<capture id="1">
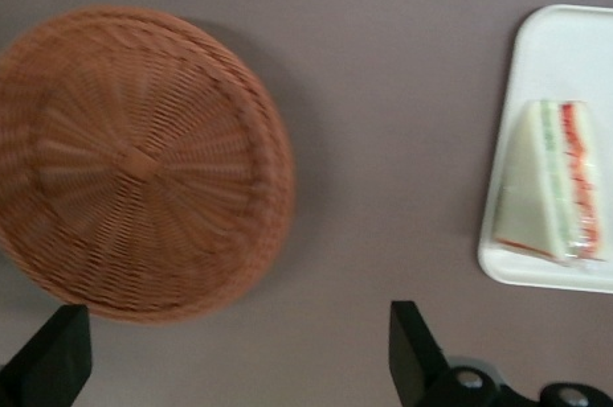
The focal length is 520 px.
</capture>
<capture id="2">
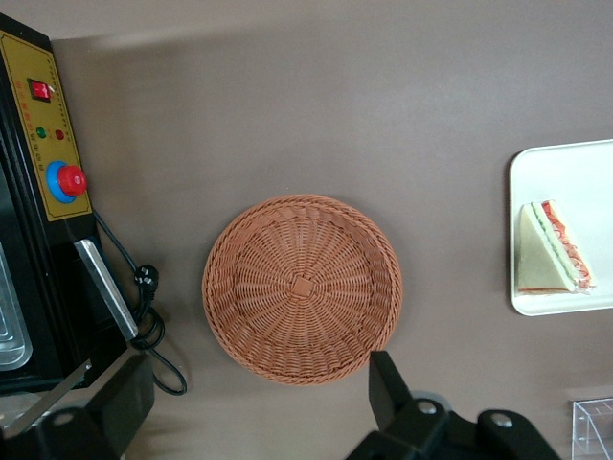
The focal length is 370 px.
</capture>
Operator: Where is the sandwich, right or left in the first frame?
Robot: right
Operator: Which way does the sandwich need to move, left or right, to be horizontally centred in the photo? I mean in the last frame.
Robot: left
